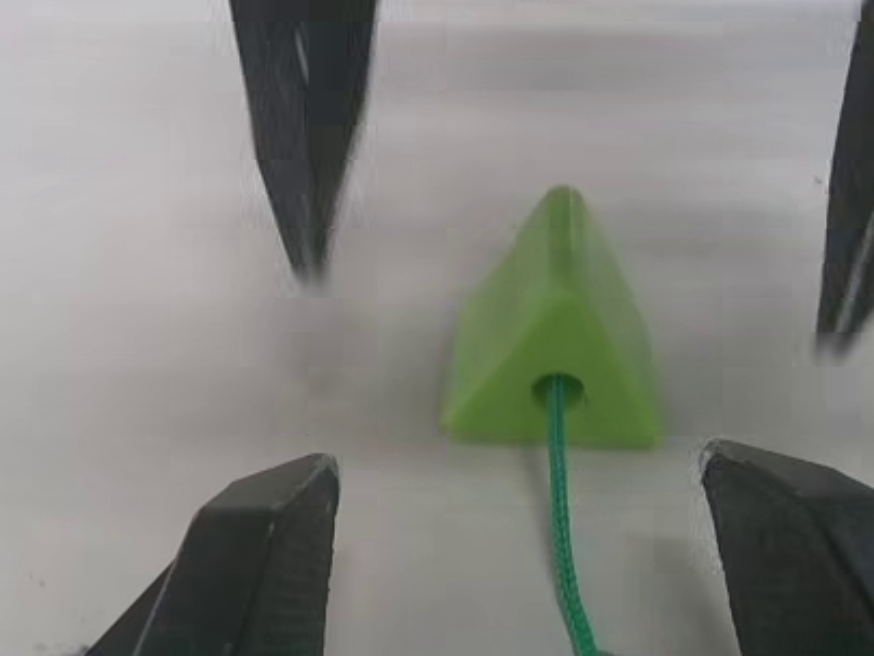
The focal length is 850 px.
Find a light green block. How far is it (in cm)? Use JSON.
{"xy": [555, 313], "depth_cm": 11.2}
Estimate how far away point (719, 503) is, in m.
0.088
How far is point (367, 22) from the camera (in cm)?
12.2
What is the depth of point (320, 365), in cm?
14.2
